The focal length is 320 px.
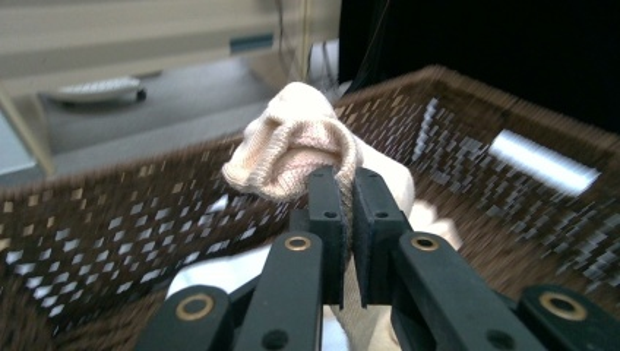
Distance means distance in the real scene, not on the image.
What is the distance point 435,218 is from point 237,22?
51.62 inches

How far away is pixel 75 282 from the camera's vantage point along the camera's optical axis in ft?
0.69

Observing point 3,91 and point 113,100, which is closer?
point 3,91

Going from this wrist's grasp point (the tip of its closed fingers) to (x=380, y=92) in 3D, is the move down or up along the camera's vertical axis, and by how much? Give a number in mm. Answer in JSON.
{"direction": "up", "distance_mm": 86}

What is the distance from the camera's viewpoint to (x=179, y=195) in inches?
8.74

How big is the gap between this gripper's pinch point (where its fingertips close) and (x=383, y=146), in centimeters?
24.3

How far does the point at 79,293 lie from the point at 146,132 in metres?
1.46

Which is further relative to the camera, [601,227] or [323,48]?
[323,48]

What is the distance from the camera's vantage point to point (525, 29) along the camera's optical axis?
42.26 inches

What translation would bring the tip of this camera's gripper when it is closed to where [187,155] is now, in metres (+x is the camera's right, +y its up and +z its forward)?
(-0.091, 0.021, 0.097)

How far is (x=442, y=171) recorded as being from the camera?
36.4 centimetres

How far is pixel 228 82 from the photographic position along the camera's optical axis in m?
1.95

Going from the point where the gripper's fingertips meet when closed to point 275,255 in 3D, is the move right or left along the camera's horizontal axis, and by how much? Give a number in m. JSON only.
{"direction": "left", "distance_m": 0.017}

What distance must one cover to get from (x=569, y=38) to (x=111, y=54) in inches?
61.23

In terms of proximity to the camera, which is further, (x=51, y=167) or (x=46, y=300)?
(x=51, y=167)

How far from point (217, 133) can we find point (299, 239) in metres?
1.53

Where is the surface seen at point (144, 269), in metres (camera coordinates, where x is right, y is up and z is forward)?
(-0.125, -0.071, 0.237)

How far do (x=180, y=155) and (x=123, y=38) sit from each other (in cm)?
122.3

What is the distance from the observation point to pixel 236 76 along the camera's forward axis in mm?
2033

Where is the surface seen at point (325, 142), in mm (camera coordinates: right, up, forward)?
(5, 11, 104)

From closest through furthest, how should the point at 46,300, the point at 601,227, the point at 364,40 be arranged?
the point at 46,300 < the point at 601,227 < the point at 364,40

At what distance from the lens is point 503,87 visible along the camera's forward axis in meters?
1.20

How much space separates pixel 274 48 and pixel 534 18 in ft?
3.40

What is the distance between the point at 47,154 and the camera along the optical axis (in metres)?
1.24

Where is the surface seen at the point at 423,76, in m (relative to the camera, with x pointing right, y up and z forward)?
(0.116, 0.101, 0.324)

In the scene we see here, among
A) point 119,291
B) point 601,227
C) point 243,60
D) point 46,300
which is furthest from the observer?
point 243,60

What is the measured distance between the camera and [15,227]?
0.17 m
